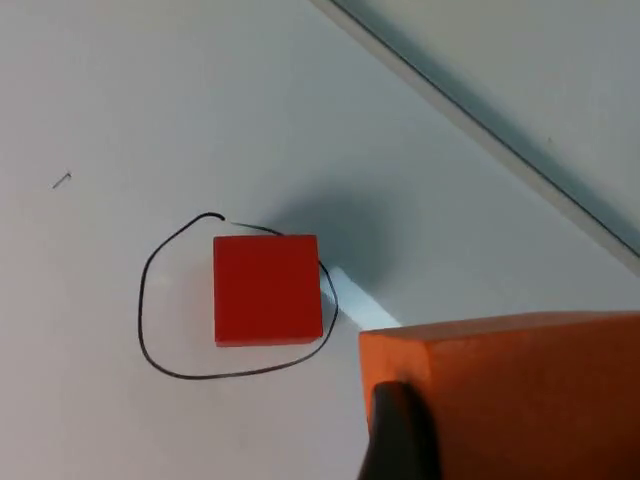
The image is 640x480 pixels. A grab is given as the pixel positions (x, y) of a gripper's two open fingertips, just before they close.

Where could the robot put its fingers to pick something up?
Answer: [[192, 299], [334, 296]]

